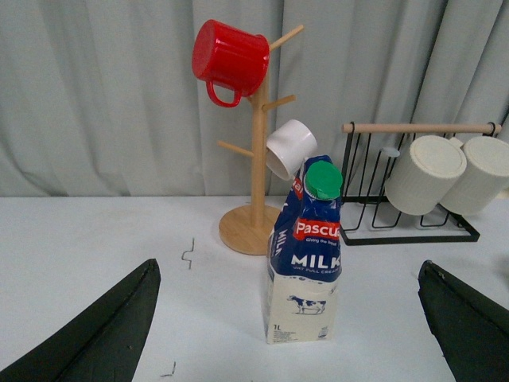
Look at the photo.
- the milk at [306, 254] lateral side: Right
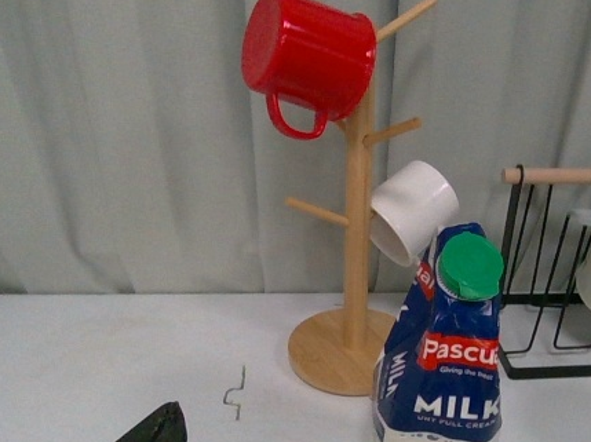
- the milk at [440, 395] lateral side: Right
